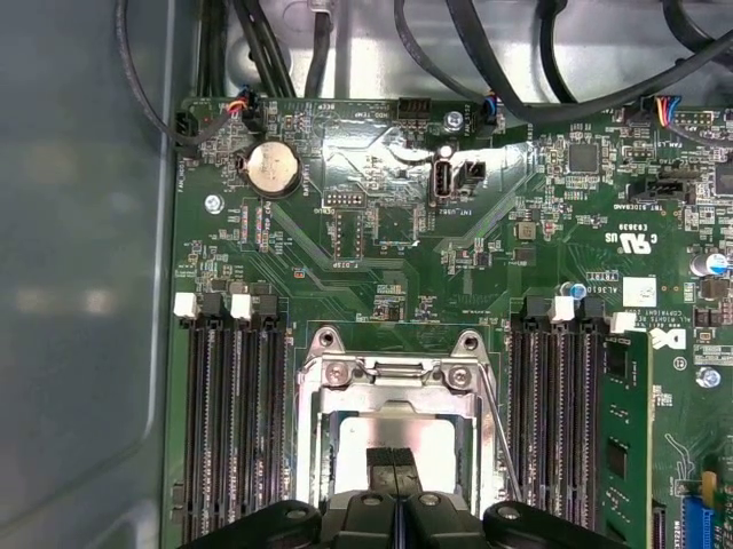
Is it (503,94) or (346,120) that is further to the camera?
(346,120)

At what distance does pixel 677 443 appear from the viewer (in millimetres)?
174

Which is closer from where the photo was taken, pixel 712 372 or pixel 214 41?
pixel 712 372

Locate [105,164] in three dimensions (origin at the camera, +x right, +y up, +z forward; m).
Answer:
(-0.080, 0.036, 0.140)

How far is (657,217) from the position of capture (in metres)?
0.18

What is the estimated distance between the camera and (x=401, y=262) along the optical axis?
0.586 ft

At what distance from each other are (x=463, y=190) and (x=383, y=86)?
6.0cm

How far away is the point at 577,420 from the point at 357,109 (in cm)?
14.8

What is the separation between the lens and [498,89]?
0.15 m

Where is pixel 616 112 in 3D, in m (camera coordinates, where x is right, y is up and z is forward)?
(0.101, 0.067, 0.181)

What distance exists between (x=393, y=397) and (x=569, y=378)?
0.222 feet

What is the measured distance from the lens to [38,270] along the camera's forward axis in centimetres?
11.3

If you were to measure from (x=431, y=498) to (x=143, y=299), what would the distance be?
0.394 feet

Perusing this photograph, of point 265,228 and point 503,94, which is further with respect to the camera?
point 265,228

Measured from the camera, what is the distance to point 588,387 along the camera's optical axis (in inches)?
6.72

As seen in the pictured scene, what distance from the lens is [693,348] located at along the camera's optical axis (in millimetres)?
176

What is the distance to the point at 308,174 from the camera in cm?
18.1

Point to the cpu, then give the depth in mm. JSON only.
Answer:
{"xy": [391, 431], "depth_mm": 168}

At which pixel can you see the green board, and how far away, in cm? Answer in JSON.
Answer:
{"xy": [378, 230], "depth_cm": 17.9}
